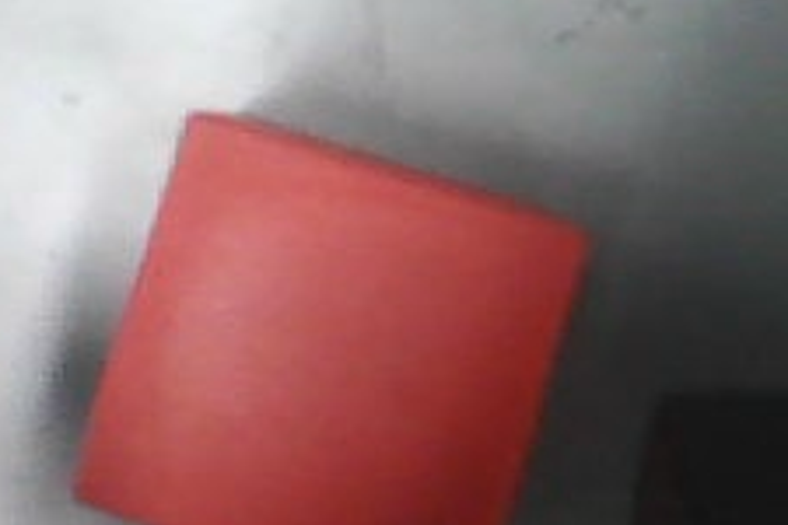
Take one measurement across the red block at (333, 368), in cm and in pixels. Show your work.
Physical size: about 3.4 cm
Edges: (132, 306), (534, 430)
Size in the image = sqrt((534 - 132)^2 + (430 - 306)^2) = 421 px
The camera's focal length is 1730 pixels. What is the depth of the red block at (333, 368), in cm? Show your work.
Distance from the camera = focal length * physical size / size in the image = 1730 * 3.4 / 421 = 14.0 cm
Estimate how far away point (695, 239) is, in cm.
17.5
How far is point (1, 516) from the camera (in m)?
0.178
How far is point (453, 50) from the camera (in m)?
0.177
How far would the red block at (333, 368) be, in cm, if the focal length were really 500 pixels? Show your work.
Distance from the camera = focal length * physical size / size in the image = 500 * 3.4 / 421 = 4.0 cm
